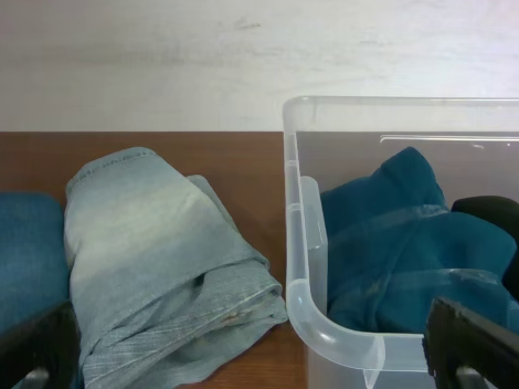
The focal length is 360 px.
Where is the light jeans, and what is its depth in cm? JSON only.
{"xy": [177, 290], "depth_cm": 26.0}
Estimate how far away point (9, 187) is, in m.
0.477
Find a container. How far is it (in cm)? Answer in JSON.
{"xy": [515, 149], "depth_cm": 35.7}
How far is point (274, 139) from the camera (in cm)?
59.5
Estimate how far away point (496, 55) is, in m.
0.547
